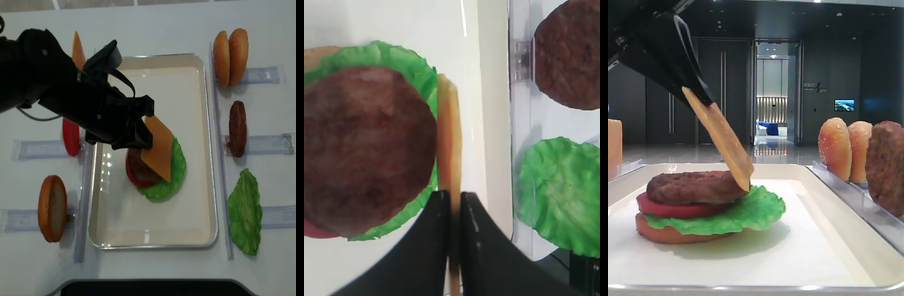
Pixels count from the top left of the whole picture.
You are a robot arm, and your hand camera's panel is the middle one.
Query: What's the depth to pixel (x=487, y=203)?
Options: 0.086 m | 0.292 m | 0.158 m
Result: 0.292 m
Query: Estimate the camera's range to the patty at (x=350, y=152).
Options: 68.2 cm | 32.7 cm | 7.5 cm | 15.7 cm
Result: 15.7 cm
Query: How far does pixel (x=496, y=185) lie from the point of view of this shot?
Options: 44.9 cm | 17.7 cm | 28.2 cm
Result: 28.2 cm
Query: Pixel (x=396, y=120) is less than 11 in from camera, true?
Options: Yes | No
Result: Yes
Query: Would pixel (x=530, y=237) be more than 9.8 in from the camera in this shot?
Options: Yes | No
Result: Yes
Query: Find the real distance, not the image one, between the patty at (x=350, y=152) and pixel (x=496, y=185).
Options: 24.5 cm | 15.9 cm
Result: 15.9 cm
